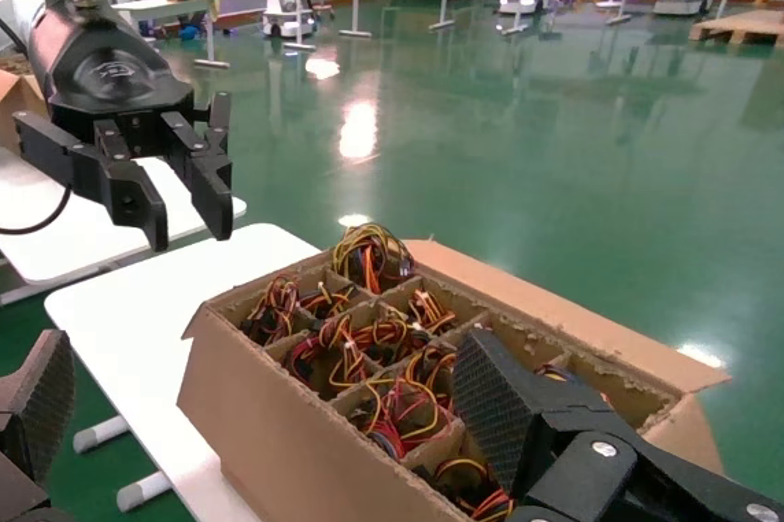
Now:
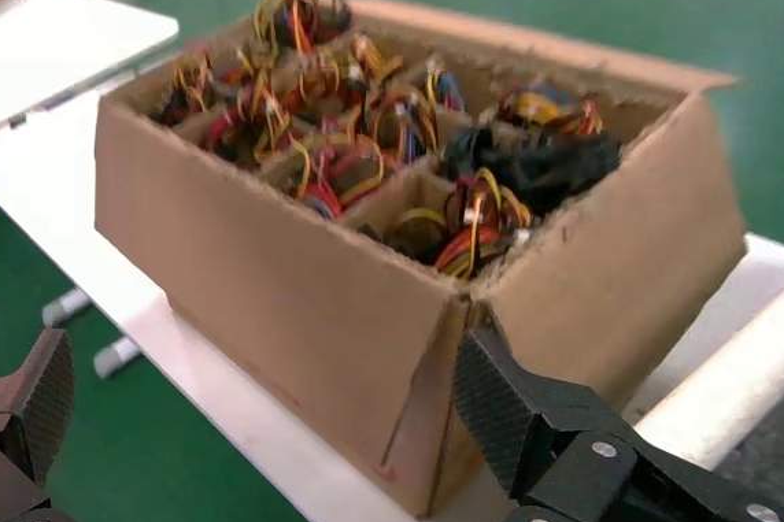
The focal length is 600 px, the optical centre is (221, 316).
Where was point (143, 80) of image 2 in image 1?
[238, 293]
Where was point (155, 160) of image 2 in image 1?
[247, 370]
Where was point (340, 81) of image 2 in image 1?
[406, 331]
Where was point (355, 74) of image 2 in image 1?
[418, 326]
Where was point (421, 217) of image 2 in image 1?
[465, 462]
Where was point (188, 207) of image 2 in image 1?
[271, 416]
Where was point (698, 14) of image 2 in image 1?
[704, 245]
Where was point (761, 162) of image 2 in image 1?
[766, 394]
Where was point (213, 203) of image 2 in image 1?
[295, 420]
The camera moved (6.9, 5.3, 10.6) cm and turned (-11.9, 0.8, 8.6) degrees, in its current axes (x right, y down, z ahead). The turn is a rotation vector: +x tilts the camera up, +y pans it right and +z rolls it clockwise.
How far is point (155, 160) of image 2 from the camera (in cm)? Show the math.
In image 1: (247, 370)
Lens distortion: small
Corrected for the turn = (247, 370) rotated by (11.9, -0.8, -8.6) degrees = (237, 241)
Parallax in x = 237 - 155 = 82 px
Pixels from centre = 237 - 221 = 16 px
Depth = (focal length * move right - pixels from centre * move ahead) / parallax = (600 * 6.9 - 16 * 10.6) / 82 = (4140 - 169.6) / 82 = 3970.4 / 82 = 48.4 cm
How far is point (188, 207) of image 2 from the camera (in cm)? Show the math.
In image 1: (271, 416)
Lens distortion: small
Corrected for the turn = (271, 416) rotated by (11.9, -0.8, -8.6) degrees = (267, 283)
Parallax in x = 267 - 188 = 79 px
Pixels from centre = 267 - 221 = 46 px
Depth = (focal length * move right - pixels from centre * move ahead) / parallax = (600 * 6.9 - 46 * 10.6) / 79 = (4140 - 487.6) / 79 = 3652.4 / 79 = 46.2 cm
